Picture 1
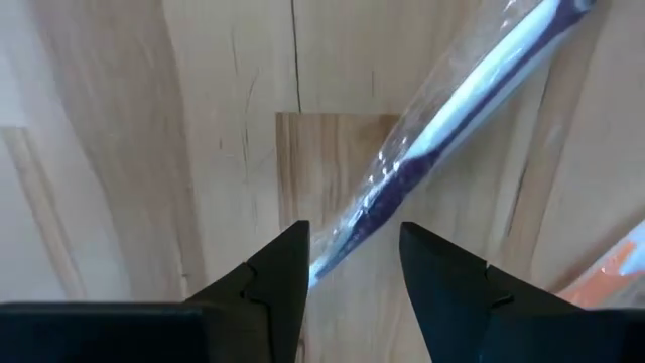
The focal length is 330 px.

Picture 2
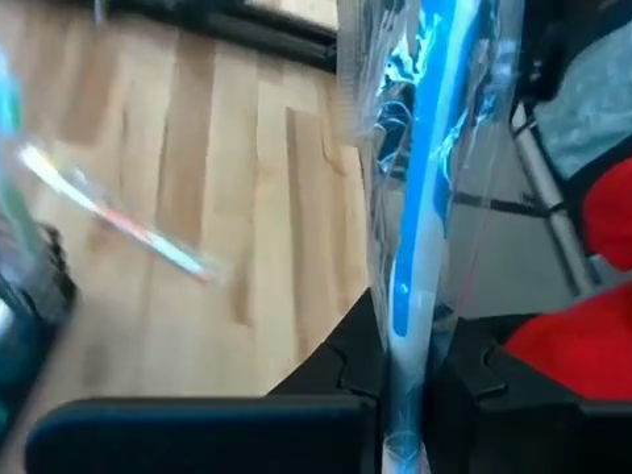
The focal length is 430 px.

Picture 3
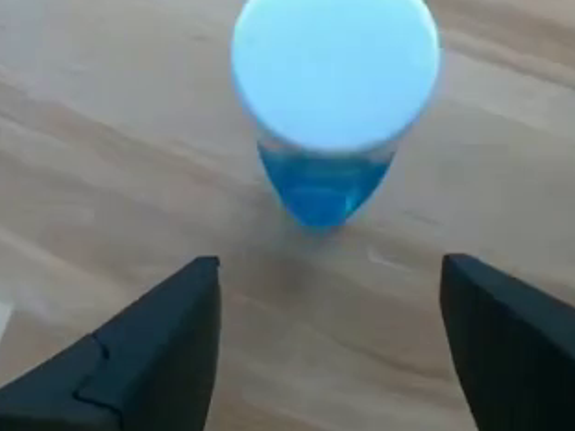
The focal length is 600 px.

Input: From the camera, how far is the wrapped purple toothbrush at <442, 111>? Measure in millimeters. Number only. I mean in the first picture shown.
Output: 106
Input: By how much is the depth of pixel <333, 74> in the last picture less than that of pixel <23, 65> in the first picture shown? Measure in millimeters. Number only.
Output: 42
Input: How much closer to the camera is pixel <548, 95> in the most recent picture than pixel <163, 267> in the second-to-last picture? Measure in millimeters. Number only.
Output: 232
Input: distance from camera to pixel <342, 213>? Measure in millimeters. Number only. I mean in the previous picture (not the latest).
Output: 483
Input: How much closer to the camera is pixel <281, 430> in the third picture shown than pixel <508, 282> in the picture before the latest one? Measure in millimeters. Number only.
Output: 1555
